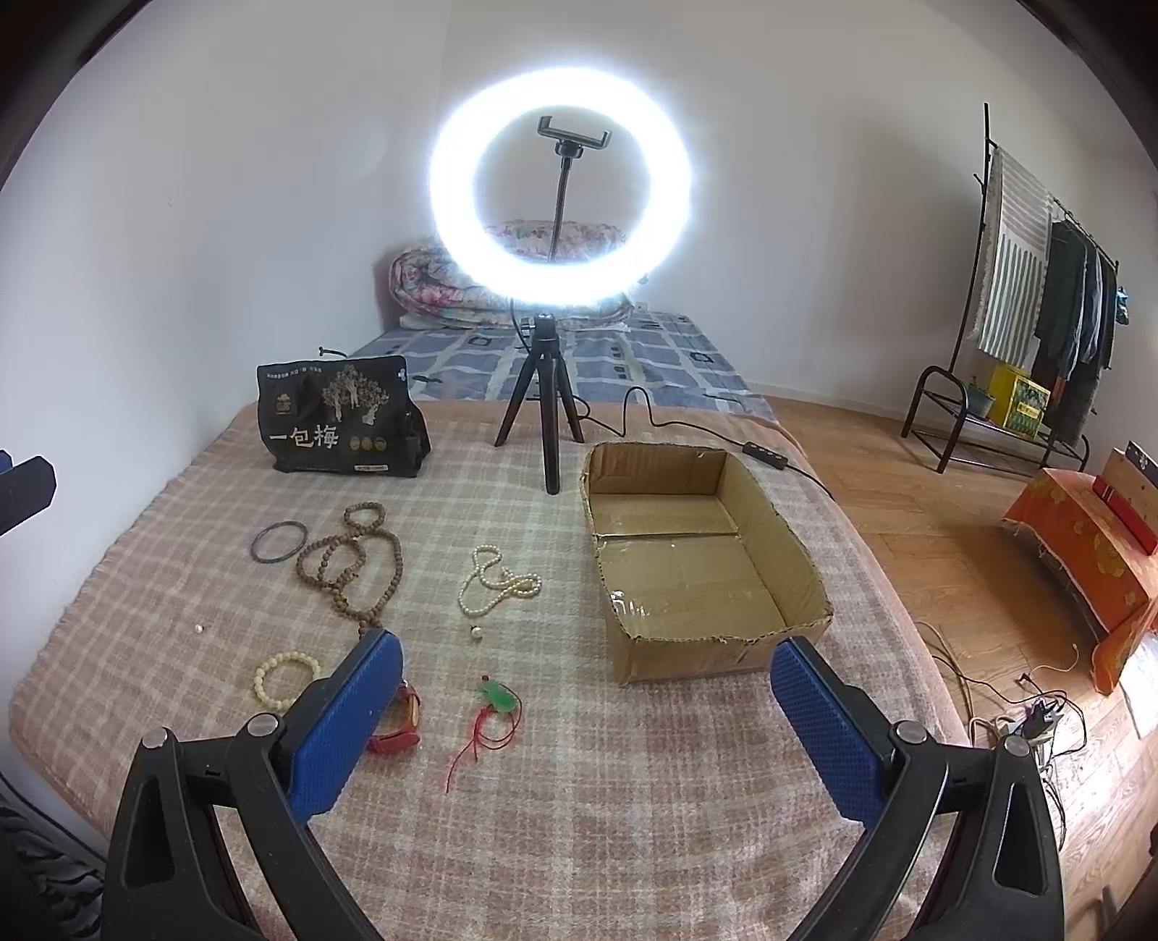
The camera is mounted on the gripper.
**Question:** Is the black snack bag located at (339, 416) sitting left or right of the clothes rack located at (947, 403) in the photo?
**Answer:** left

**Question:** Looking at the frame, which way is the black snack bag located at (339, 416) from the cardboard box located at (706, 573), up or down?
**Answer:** up

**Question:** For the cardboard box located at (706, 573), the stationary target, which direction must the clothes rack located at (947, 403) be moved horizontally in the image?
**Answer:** left

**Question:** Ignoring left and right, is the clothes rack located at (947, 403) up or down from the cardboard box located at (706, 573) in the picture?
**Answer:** up

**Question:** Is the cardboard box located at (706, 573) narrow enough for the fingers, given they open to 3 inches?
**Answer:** No

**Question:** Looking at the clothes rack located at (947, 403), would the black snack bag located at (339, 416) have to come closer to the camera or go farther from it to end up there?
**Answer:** farther

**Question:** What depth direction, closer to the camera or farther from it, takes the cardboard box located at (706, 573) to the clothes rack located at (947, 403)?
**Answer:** farther

